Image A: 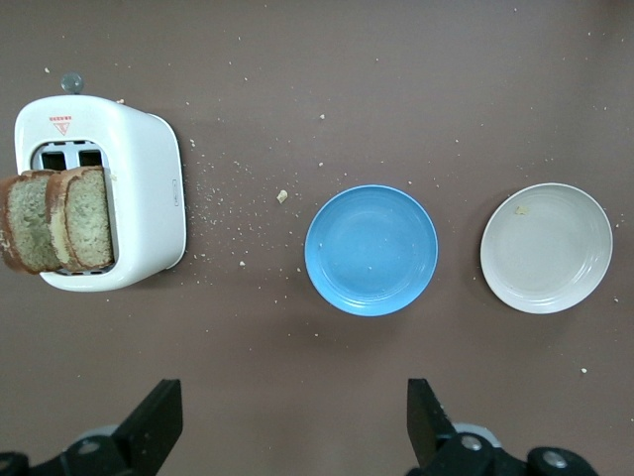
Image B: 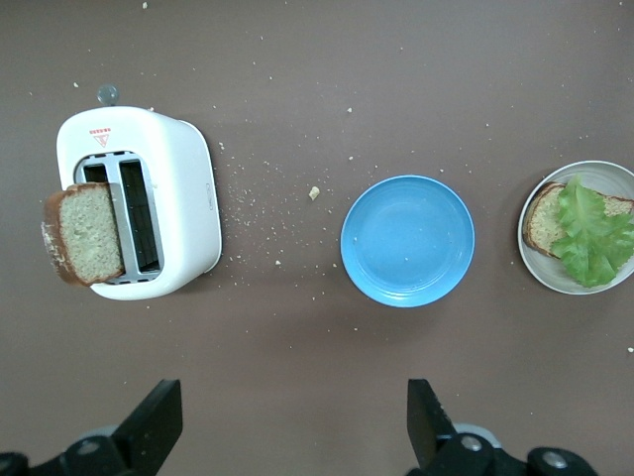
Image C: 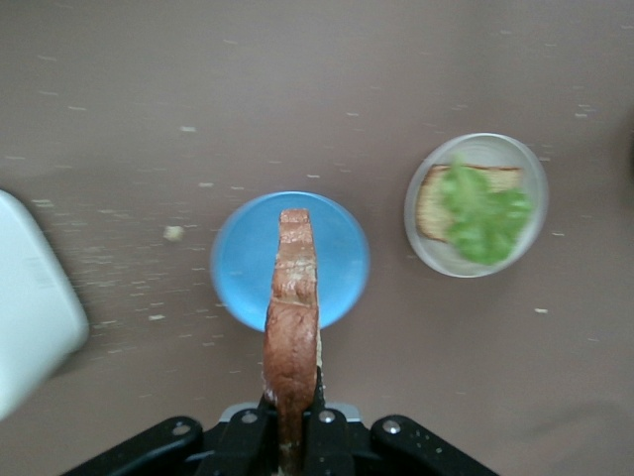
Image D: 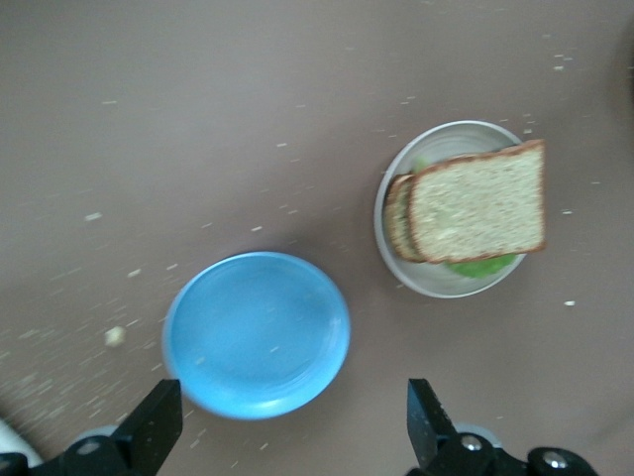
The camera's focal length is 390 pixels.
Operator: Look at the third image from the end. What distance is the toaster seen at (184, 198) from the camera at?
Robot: 450 mm
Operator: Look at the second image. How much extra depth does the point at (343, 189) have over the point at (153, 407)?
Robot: 451 mm
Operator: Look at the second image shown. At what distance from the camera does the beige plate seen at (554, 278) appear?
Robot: 577 mm
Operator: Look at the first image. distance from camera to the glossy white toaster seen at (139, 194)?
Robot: 439 mm
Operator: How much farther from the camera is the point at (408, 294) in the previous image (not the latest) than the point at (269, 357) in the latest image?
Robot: 117 mm
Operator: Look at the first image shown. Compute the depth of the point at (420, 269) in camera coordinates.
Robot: 579 mm
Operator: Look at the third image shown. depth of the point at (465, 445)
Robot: 651 mm
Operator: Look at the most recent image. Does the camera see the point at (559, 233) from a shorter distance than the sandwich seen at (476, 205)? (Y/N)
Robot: N
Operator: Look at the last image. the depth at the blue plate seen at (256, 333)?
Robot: 433 mm
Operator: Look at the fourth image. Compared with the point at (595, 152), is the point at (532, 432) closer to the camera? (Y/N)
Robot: N
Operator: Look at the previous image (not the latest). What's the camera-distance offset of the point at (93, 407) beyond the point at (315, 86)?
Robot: 73 mm
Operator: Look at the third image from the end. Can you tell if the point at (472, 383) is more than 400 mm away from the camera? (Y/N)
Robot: Y
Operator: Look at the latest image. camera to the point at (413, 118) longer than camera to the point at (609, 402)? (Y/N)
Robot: N
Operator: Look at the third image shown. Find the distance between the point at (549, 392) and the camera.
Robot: 645 mm
